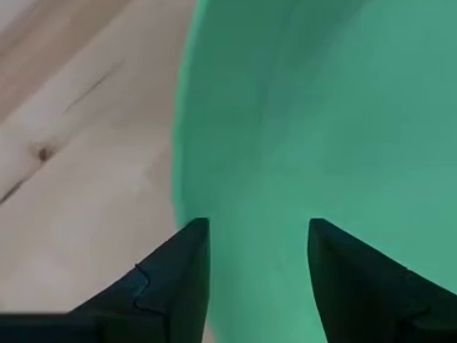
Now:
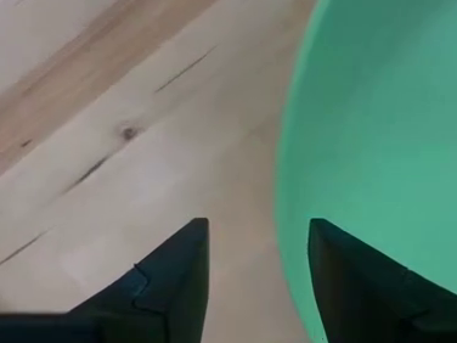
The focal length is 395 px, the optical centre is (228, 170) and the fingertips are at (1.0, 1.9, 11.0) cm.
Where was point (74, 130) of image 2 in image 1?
out of view
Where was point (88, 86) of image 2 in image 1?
out of view
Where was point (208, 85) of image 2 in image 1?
[119, 101]
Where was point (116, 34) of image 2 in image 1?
[21, 50]
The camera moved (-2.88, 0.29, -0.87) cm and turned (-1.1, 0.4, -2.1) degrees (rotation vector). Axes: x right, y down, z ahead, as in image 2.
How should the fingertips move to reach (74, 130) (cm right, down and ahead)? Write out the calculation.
Match in image 1: out of view, so can't triangulate
Estimated depth ≈ 14.9 cm
Right of the camera = (x - centre x) * depth / focal length = (74 - 228) * 14.9 / 395 = -5.8 cm
Down from the camera = (y - centre y) * depth / focal length = (130 - 170) * 14.9 / 395 = -1.5 cm
From the fingertips = (right, down, depth) - fingertips = (-5.8, -1.5, 14.9) - (1.0, 1.9, 11.0) = (-6.8, -3.4, 3.9) cm
Between the fingers? no
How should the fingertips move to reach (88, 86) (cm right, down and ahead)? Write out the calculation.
Match in image 1: out of view, so can't triangulate
Estimated depth ≈ 14.2 cm
Right of the camera = (x - centre x) * depth / focal length = (88 - 228) * 14.2 / 395 = -5.0 cm
Down from the camera = (y - centre y) * depth / focal length = (86 - 170) * 14.2 / 395 = -3.0 cm
From the fingertips = (right, down, depth) - fingertips = (-5.0, -3.0, 14.2) - (1.0, 1.9, 11.0) = (-6.0, -4.9, 3.2) cm
Between the fingers? no
